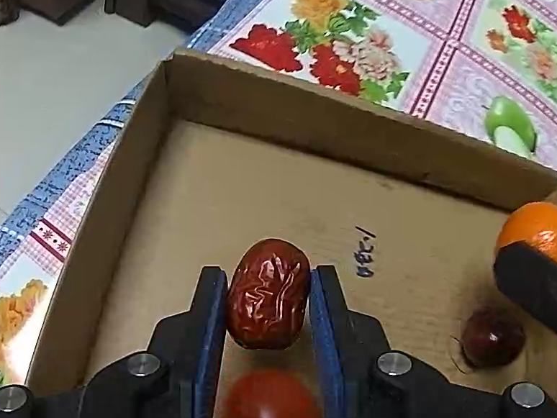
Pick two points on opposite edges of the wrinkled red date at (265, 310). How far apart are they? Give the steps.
Real size ~ 3.1 cm
Opposite edges: (259, 350), (276, 239)
Size in the image = sqrt((276 - 259)**2 + (350 - 239)**2) = 112 px
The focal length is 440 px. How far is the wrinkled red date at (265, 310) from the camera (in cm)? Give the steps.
Depth = focal length * real size / size in the image = 440 * 3.1 / 112 = 12.2 cm
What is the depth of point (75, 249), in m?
0.127
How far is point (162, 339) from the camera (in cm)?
8.7
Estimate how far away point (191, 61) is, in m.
0.172
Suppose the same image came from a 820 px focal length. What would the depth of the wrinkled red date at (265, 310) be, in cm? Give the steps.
Depth = focal length * real size / size in the image = 820 * 3.1 / 112 = 22.7 cm
